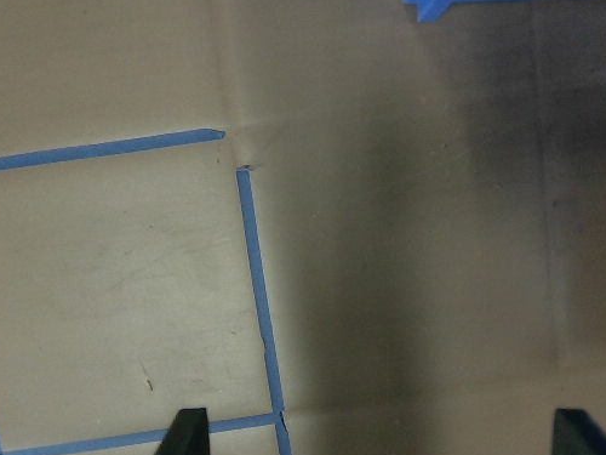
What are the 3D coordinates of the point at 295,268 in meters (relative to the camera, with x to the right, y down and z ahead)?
(-0.006, 0.033, 0.447)

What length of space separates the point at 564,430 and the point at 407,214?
318mm

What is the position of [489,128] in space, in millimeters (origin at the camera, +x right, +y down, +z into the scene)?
(144, -77, 432)

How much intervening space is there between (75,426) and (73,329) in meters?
0.083

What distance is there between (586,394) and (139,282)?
0.379 meters

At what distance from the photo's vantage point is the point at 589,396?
1.503 ft

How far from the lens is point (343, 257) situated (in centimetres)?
44.6

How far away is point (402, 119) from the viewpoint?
432 millimetres

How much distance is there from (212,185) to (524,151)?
0.244 metres

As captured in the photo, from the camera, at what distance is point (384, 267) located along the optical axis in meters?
0.446

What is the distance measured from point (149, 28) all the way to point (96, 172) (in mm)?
116

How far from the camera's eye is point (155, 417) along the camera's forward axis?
0.464 meters

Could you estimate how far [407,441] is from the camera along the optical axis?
1.524ft

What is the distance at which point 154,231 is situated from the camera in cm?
44.5

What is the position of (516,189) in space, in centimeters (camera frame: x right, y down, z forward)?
(16.9, -3.0, 43.7)

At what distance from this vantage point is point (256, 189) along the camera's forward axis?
0.440 m

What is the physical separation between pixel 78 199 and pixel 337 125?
20.9 centimetres

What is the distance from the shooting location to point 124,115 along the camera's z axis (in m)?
0.434
